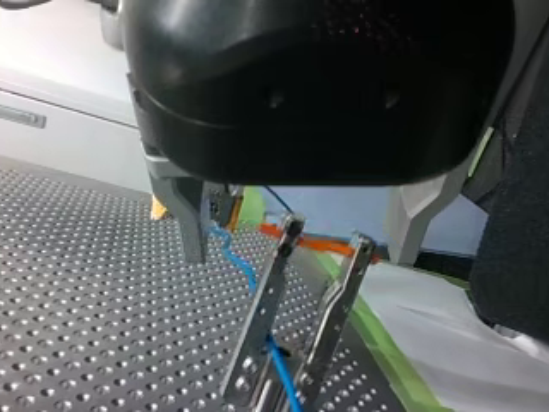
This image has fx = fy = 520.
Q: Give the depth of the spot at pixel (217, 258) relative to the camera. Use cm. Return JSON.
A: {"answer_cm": 60.5}
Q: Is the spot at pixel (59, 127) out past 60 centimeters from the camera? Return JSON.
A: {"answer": true}
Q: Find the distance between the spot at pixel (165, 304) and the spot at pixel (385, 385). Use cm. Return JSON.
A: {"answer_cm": 19.8}
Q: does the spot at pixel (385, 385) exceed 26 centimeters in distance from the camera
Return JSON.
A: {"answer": true}
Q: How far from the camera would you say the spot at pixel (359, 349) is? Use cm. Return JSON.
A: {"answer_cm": 48.9}
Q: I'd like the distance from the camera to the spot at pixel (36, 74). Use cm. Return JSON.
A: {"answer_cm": 114.0}
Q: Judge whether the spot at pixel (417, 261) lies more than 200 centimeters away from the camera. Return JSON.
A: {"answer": false}
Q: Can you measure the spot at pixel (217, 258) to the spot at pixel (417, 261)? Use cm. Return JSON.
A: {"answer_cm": 46.0}
